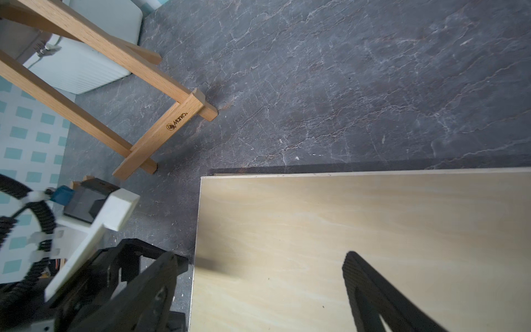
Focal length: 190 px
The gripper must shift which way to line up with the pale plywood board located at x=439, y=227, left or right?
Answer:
right
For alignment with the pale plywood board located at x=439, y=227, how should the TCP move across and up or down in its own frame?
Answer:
0.149 m right / 0.027 m down
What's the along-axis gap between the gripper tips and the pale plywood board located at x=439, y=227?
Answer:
0.055 m
